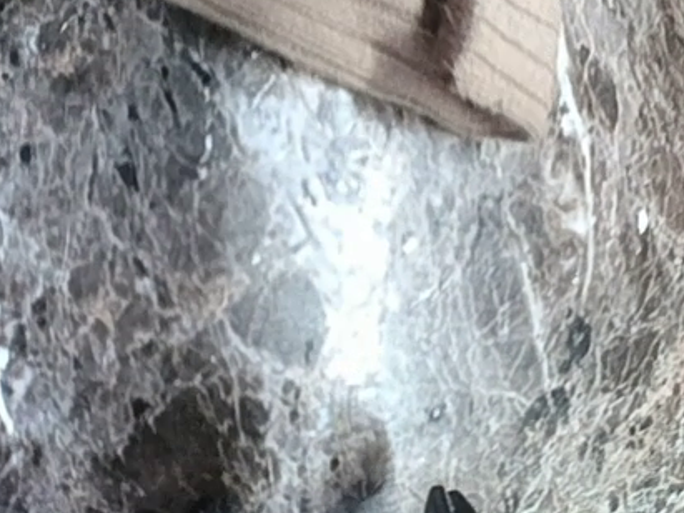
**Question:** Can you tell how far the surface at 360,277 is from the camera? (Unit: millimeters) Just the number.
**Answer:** 101

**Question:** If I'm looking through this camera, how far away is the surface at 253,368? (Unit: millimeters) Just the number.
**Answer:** 97

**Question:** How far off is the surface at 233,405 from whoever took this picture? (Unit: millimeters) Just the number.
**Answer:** 96

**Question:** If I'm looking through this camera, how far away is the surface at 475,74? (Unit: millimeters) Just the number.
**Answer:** 86

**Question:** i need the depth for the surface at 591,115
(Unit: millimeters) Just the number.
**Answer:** 116

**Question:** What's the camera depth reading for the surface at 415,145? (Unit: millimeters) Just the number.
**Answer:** 102

